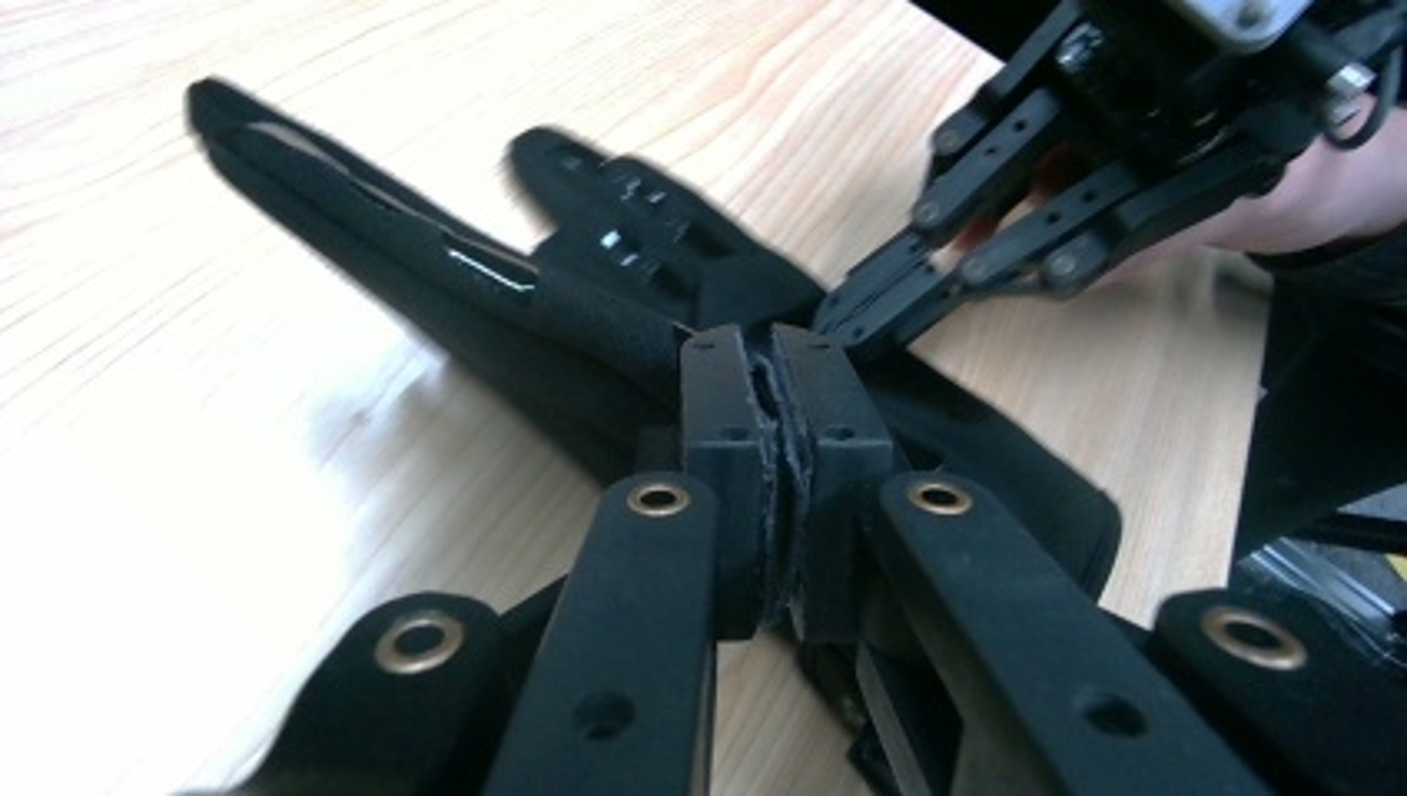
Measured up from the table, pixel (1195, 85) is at ten centimetres.
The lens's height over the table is eighteen centimetres.
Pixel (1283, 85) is eleven centimetres above the table.
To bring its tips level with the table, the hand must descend nine centimetres.
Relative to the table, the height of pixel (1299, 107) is eleven centimetres.
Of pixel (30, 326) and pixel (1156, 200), pixel (1156, 200) is higher.
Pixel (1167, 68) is ten centimetres above the table.
